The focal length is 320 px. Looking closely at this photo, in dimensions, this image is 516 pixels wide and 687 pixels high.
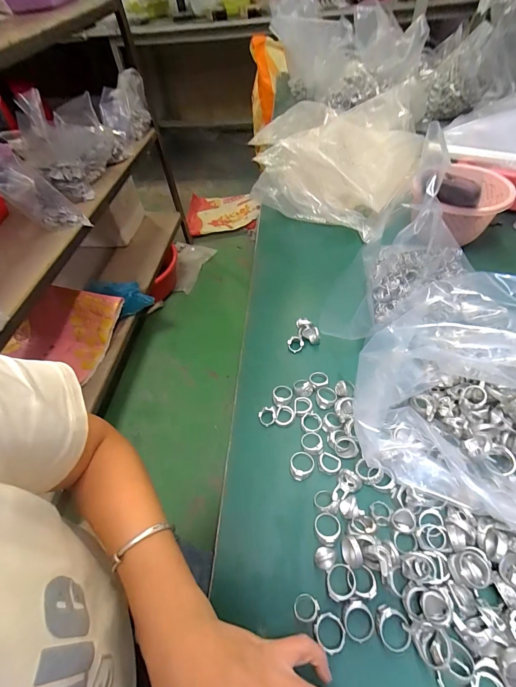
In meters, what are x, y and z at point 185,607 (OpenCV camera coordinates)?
(-0.054, 0.198, 0.232)

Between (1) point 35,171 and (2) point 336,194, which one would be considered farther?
(1) point 35,171

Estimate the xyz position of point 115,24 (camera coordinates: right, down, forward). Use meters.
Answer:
(-0.665, -1.482, 1.543)

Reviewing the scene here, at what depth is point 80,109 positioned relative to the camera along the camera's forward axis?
1017mm

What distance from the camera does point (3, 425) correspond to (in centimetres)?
20.2

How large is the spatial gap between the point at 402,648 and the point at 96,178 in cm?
131.0

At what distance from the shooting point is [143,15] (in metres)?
1.52

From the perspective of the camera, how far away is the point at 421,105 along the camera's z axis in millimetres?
776

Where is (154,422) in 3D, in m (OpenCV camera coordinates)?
(-0.370, 0.285, 1.131)

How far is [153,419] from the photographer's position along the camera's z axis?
113.9cm

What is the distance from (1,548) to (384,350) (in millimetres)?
315

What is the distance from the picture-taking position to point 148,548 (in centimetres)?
26.4

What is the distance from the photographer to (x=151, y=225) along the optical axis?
1542 millimetres

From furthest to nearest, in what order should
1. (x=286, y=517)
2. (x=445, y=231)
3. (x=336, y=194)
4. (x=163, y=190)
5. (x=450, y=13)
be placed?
(x=163, y=190) → (x=450, y=13) → (x=336, y=194) → (x=445, y=231) → (x=286, y=517)

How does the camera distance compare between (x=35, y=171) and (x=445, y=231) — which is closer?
(x=445, y=231)

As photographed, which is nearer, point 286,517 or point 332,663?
point 332,663

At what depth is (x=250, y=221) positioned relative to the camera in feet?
5.93

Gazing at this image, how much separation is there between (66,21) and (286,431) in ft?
3.31

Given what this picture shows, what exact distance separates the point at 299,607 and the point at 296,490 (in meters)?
0.10

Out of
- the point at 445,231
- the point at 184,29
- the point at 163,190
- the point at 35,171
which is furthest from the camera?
the point at 163,190

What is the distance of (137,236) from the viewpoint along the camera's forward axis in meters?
1.53

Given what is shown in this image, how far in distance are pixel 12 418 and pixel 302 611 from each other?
0.27 metres

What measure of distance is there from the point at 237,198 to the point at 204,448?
1.49 metres
